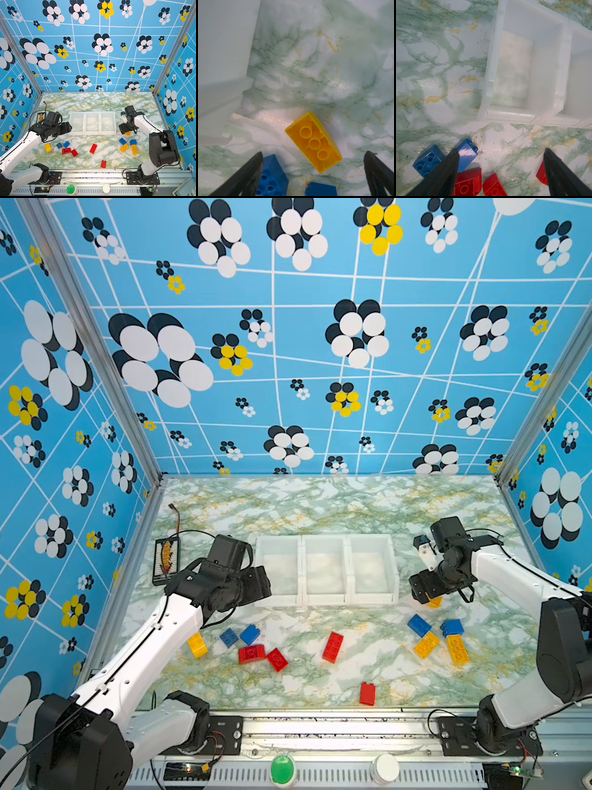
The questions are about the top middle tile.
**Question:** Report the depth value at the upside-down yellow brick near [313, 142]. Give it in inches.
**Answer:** ~4.8 in.

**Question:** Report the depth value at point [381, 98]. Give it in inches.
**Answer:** ~4.5 in.

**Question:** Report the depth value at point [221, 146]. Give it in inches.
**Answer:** ~6.3 in.

